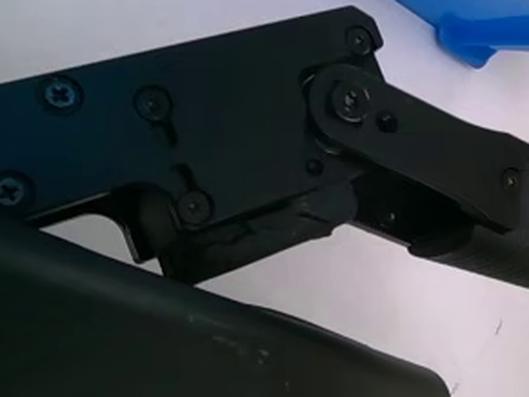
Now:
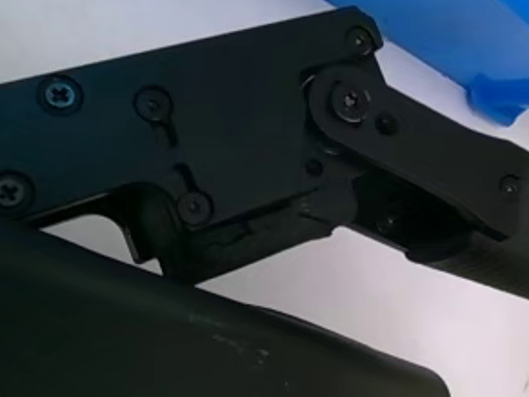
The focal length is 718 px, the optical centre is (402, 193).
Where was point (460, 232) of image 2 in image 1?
on the gripper
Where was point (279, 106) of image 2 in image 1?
on the gripper
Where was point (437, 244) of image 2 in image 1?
on the gripper
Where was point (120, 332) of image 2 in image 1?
on the gripper
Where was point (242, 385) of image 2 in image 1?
on the gripper
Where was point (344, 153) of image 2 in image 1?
on the gripper
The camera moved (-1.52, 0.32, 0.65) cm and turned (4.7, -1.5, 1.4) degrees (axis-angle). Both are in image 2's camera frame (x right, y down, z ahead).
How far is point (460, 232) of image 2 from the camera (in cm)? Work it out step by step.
Match in image 1: it moves with the camera, so can't triangulate
Estimated depth: about 9.6 cm
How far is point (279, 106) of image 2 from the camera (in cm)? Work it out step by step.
Match in image 1: it moves with the camera, so can't triangulate
Estimated depth: about 8.1 cm
